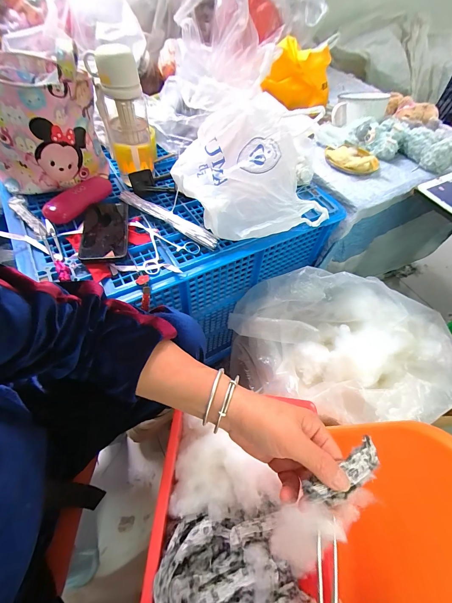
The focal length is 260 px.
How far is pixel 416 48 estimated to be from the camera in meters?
1.173

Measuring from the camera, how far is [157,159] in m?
0.671

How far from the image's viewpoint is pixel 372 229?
70.8 cm

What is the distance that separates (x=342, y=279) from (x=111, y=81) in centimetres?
58.8

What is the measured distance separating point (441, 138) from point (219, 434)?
882 millimetres

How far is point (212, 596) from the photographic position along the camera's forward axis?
324 mm

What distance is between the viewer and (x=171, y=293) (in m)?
0.494

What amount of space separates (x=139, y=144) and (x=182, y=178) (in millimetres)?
166

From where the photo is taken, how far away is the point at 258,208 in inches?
20.25

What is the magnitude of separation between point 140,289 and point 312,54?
2.609ft

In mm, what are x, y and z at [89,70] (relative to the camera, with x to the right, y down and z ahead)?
(-247, -418, 474)

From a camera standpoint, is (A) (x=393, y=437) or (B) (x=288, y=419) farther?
(A) (x=393, y=437)

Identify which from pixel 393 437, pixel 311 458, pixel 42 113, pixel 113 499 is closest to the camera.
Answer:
pixel 311 458

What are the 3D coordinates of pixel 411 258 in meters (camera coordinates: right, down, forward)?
(0.795, -0.182, 1.122)

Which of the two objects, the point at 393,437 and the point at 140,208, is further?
the point at 140,208

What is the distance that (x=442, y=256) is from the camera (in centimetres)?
123.7

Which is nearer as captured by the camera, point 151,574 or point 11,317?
point 11,317

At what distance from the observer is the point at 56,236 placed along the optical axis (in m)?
0.475

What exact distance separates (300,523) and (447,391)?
0.439 m

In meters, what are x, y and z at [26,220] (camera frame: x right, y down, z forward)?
(-0.374, -0.152, 0.491)

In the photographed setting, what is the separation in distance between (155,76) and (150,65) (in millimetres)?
43

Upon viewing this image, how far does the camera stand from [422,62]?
3.842 feet

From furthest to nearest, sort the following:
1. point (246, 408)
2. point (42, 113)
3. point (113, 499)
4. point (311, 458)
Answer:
1. point (113, 499)
2. point (42, 113)
3. point (246, 408)
4. point (311, 458)
